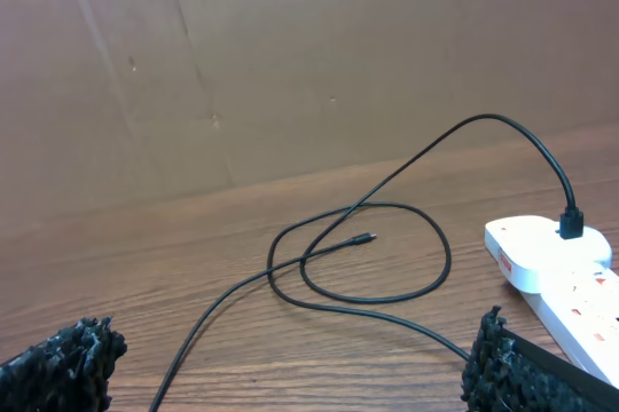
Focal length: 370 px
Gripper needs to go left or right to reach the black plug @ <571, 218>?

right

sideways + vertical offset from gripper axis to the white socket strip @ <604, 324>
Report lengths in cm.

right: 20.3 cm / down: 10.1 cm

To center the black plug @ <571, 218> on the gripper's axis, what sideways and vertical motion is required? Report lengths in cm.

right: 20.0 cm / down: 4.9 cm

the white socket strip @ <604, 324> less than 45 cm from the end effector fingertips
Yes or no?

yes

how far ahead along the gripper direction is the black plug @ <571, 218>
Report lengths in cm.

16.9 cm

